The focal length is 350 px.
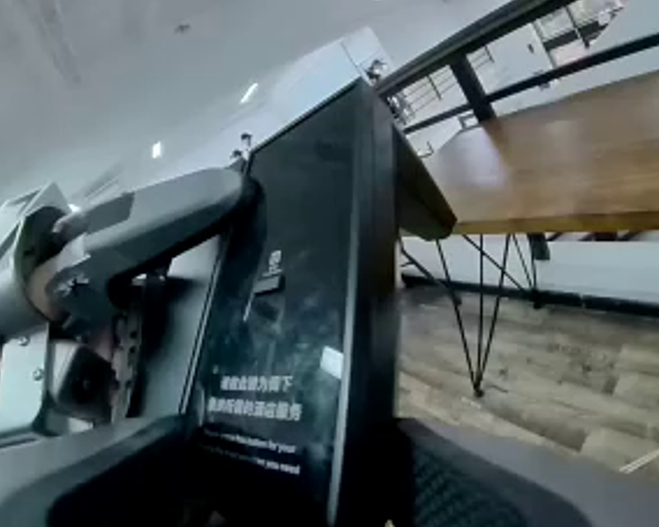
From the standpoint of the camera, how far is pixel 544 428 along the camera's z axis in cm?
89.3

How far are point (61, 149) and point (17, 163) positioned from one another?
70.1 cm

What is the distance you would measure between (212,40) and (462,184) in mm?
5715

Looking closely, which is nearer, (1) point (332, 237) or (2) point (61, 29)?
(1) point (332, 237)

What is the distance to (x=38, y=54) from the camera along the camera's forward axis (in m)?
3.102

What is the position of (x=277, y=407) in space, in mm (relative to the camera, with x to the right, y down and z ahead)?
(-16, 45, 105)

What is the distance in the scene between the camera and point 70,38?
3307 millimetres

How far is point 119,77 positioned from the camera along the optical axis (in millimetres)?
4337

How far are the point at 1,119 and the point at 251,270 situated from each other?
5718 mm

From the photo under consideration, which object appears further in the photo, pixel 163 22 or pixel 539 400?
pixel 163 22

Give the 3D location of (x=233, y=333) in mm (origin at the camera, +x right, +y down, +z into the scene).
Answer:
(-34, 25, 122)

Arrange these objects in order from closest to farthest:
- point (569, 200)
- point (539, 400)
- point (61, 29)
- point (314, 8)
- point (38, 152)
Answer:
point (569, 200), point (539, 400), point (61, 29), point (38, 152), point (314, 8)

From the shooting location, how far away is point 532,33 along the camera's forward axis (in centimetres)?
617.5

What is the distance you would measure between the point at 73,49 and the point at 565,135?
541.8 centimetres

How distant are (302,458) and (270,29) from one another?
6.773 metres

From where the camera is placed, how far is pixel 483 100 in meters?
1.316

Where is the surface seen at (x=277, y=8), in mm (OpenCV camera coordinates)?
(-810, -4379, 5152)

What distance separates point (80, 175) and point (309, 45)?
15.593 ft

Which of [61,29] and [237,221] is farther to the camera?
[61,29]

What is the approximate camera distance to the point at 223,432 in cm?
10.9

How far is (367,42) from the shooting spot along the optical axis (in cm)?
614.6

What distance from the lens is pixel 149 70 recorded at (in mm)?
4592

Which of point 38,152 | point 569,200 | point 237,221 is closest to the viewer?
point 237,221
